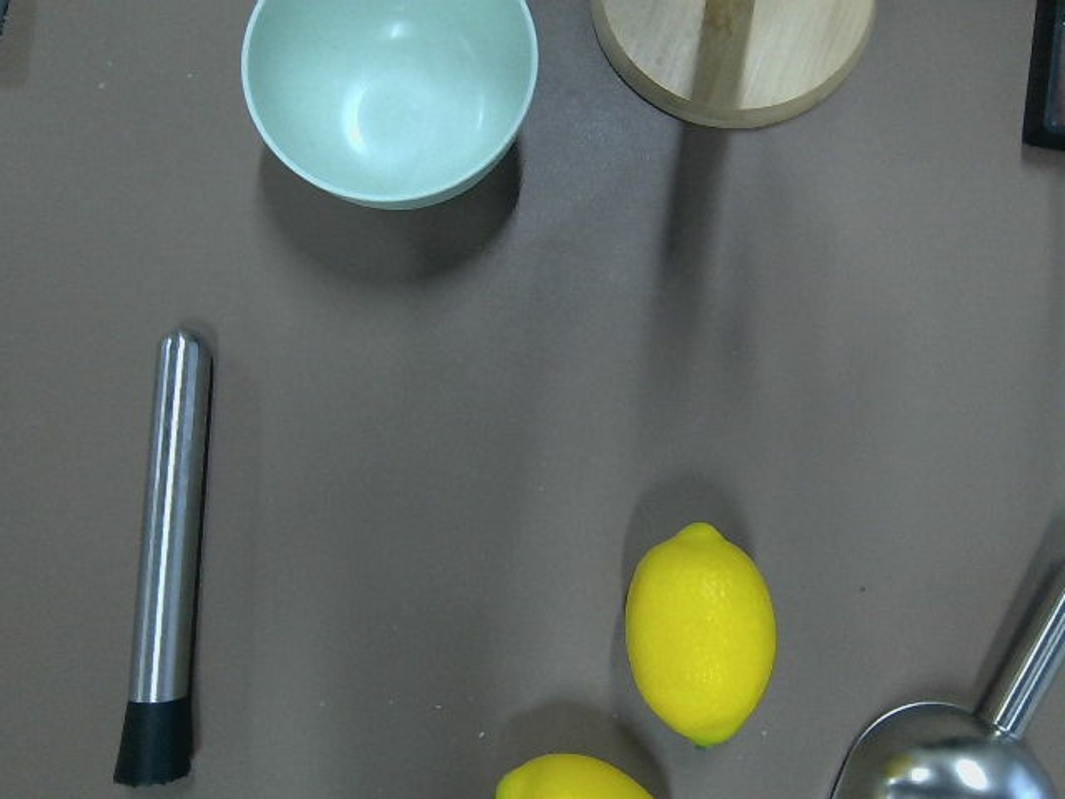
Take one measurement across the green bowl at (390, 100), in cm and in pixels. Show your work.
True span ~ 12.6 cm
Opposite edges: (247, 104), (528, 104)
Span in the image = 528 - 247 = 281 px
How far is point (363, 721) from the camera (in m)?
0.37
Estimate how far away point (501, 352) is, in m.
0.39
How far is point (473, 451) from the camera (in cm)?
38.1
